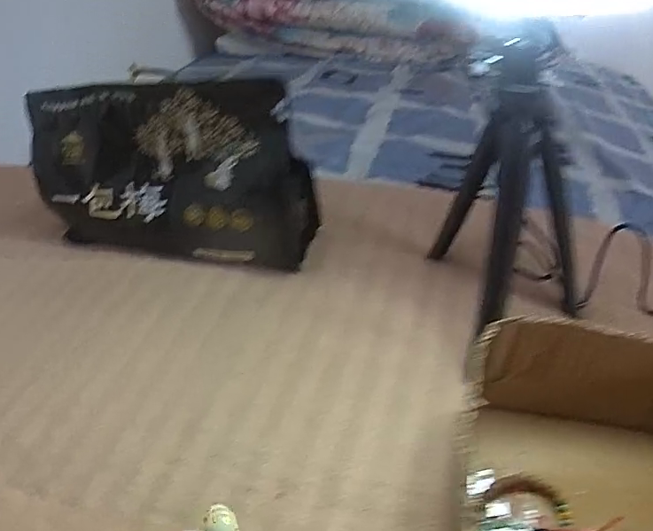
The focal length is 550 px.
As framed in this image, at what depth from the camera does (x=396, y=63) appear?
101.9 cm

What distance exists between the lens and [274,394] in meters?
0.310

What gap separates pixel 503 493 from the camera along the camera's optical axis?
0.807 ft

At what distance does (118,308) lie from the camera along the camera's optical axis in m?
0.378

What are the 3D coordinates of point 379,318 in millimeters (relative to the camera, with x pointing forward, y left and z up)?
(370, -36, -35)

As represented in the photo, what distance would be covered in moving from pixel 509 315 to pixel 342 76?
657 mm

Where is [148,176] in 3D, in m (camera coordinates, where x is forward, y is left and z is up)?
(0.406, 0.134, 0.073)

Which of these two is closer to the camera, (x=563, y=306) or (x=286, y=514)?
(x=286, y=514)

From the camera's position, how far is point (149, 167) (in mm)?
401

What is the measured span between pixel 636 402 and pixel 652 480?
46 mm

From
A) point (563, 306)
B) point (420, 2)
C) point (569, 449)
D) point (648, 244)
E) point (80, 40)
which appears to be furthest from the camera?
point (420, 2)

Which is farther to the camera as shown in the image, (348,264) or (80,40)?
(80,40)

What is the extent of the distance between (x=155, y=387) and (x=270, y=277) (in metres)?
0.130

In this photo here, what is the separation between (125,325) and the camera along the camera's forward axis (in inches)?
14.20

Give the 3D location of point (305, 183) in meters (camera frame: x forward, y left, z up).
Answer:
(0.403, 0.014, 0.061)

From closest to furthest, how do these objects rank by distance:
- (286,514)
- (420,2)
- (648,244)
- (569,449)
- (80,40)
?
(286,514) < (569,449) < (648,244) < (80,40) < (420,2)

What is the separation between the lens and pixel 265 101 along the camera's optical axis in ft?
1.157

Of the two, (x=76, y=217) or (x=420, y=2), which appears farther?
(x=420, y=2)

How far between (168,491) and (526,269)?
321 mm

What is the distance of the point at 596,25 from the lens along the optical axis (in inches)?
50.28

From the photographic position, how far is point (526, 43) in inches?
11.00

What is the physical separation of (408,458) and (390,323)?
4.37 inches

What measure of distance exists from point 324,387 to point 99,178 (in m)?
0.254
